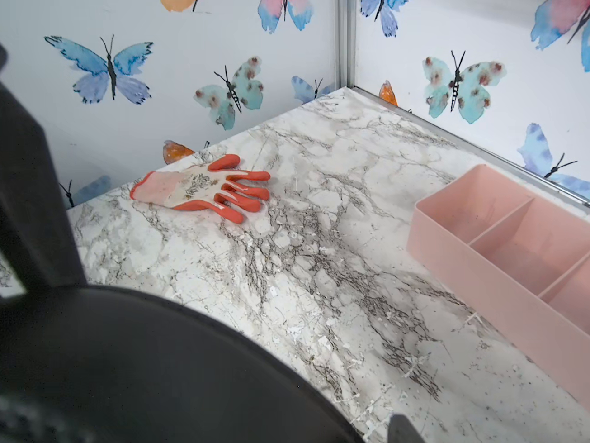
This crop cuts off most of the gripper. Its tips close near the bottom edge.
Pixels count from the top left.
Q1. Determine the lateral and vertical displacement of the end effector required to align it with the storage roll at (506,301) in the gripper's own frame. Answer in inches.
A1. 7.3 in right / 2.9 in down

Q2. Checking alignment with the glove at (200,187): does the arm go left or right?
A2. left

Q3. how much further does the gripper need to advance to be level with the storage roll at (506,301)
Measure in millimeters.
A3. approximately 181 mm

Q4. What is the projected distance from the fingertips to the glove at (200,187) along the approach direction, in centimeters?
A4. approximately 41.2 cm

